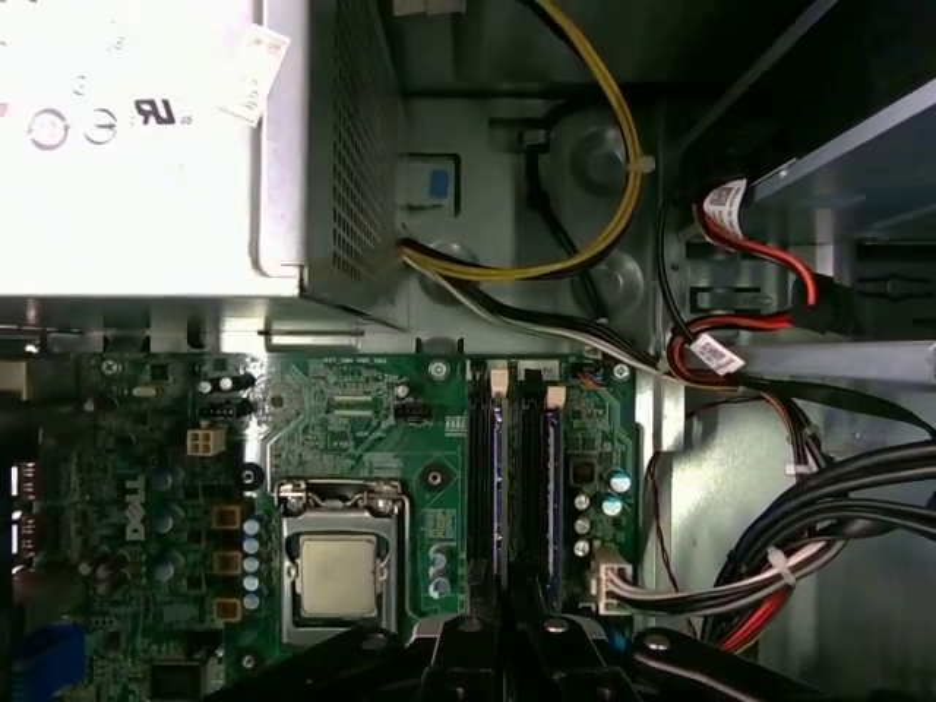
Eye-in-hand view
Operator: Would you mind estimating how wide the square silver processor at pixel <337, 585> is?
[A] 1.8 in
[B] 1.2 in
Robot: [B]
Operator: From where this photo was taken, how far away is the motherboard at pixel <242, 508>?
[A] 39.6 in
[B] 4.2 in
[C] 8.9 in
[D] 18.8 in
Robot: [C]
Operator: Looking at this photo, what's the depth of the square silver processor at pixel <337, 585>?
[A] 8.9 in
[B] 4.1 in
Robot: [A]
